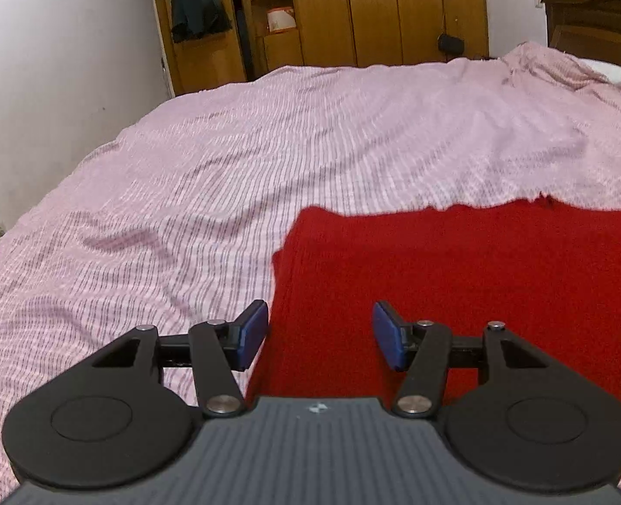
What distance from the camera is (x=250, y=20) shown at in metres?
2.437

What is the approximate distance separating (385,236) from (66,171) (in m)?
2.095

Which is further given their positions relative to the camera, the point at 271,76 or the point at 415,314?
the point at 271,76

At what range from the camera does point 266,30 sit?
7.897ft

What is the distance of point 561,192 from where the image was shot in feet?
0.940

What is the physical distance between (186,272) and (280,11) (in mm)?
2769

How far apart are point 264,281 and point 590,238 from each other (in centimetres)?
30.2

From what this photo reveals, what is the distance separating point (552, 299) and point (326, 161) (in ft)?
1.003

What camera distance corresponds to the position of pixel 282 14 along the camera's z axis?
7.123 ft

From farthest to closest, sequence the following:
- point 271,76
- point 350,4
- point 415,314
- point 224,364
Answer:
point 350,4 > point 271,76 > point 415,314 > point 224,364

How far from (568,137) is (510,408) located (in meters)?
0.568

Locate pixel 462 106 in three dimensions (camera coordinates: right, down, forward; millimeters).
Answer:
(297, -284, 543)

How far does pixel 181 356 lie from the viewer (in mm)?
96

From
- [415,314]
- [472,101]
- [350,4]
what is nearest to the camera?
[415,314]

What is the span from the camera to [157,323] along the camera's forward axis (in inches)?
9.13

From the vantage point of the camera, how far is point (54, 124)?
1.396 metres

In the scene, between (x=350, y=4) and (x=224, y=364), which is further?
(x=350, y=4)

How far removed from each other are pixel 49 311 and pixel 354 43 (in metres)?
2.642

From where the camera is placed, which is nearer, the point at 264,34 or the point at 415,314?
the point at 415,314

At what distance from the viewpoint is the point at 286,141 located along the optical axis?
0.493 meters

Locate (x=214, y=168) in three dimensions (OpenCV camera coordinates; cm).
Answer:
(-13.6, -11.6, 43.4)

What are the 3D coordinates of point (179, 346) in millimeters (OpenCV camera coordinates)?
(-42, 30, 96)

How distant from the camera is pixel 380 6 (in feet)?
6.463
